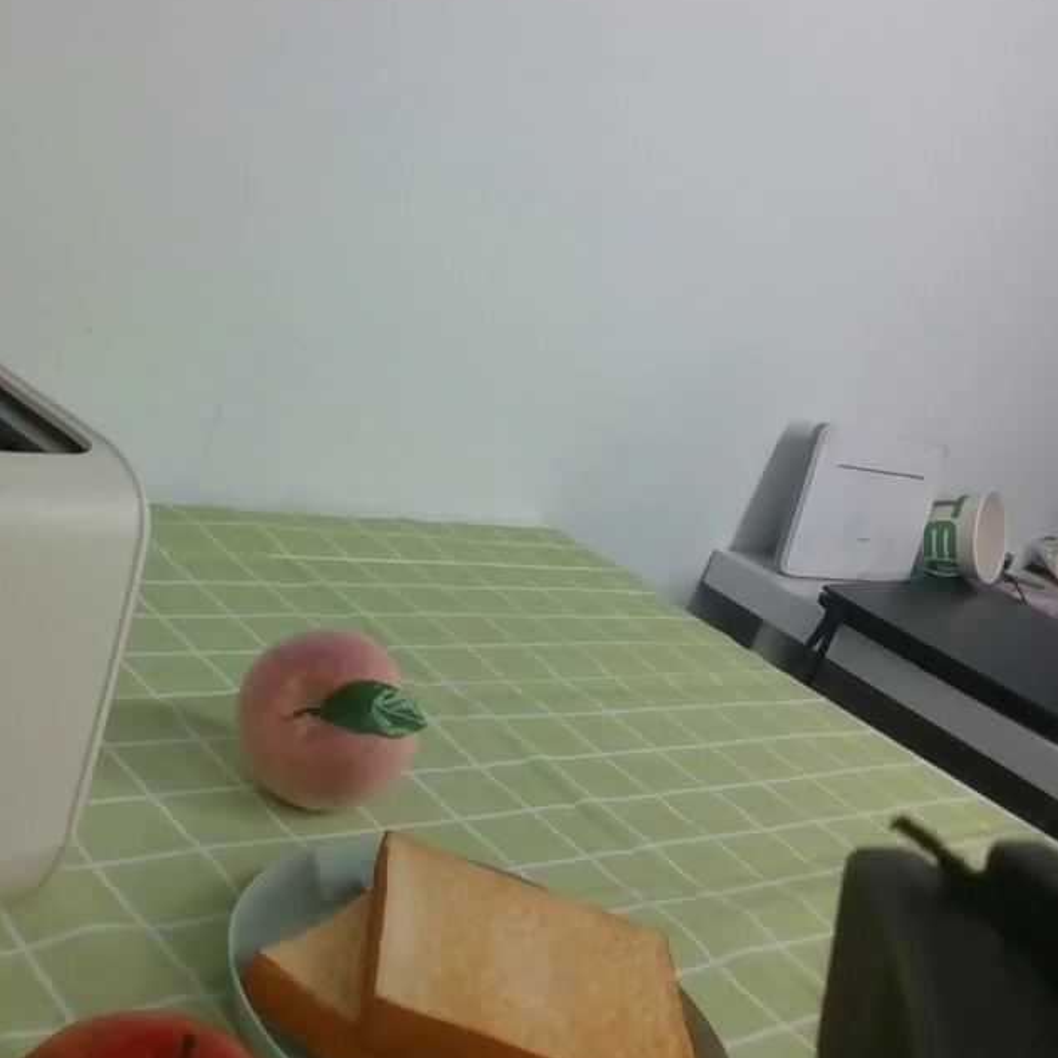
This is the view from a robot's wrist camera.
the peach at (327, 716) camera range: 0.624m.
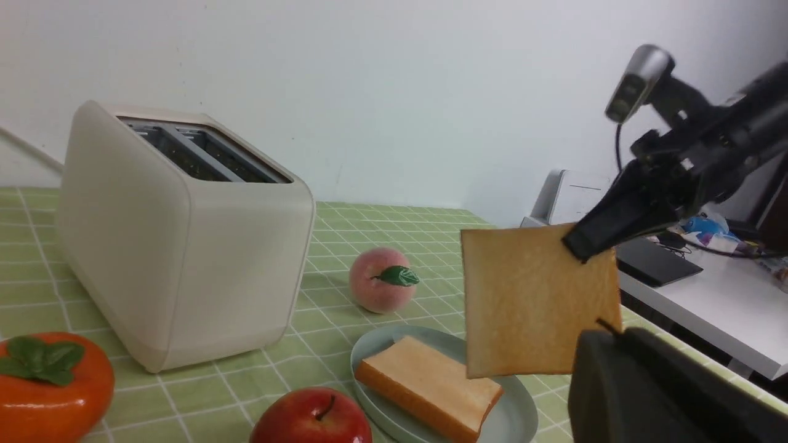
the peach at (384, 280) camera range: 0.622m.
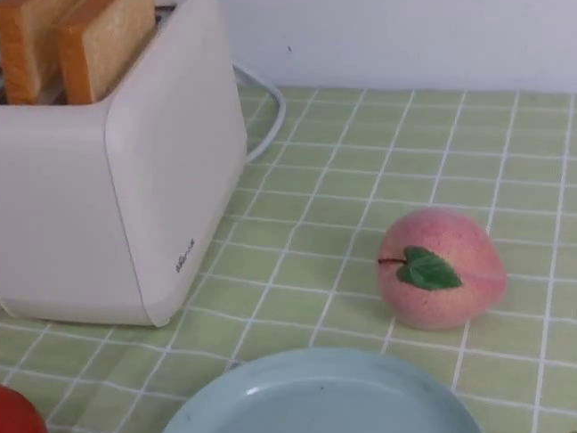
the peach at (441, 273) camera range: 0.479m.
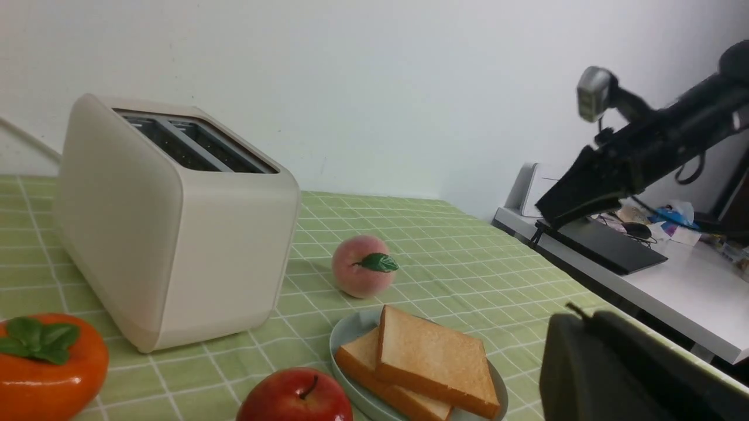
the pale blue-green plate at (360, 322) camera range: 0.578m.
